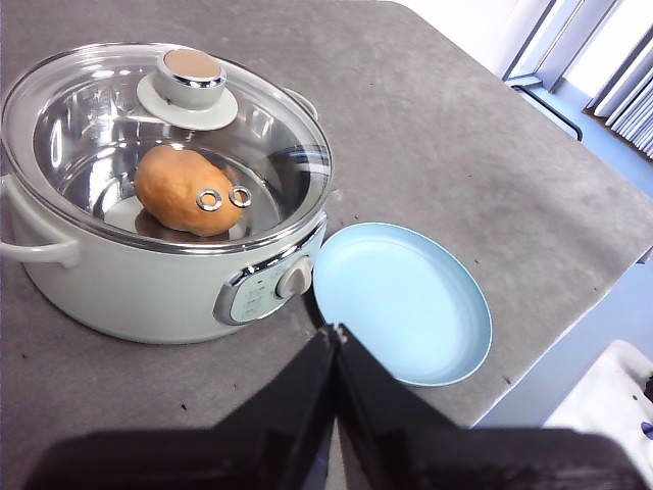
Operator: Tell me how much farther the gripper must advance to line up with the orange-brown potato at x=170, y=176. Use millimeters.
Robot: Looks like 255 mm.
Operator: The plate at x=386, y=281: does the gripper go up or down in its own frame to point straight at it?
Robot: It's down.
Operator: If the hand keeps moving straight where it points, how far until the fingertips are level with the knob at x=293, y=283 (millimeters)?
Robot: The knob at x=293, y=283 is 220 mm ahead.
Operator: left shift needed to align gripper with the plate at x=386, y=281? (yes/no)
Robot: No.
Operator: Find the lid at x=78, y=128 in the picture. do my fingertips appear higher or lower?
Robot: The fingertips are lower in the picture.
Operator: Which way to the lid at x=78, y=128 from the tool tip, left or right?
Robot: Left, judging by the image.
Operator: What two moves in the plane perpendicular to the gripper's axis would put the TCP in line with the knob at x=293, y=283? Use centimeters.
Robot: It's 3.2 cm left and 8.5 cm down in the gripper's frame.
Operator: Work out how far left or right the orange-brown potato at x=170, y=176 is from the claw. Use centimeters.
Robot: Around 13.1 cm left.
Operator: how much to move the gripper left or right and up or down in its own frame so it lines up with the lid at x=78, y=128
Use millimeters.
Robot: Aligning the claw with the lid at x=78, y=128 in the gripper's frame takes 206 mm left and 29 mm up.
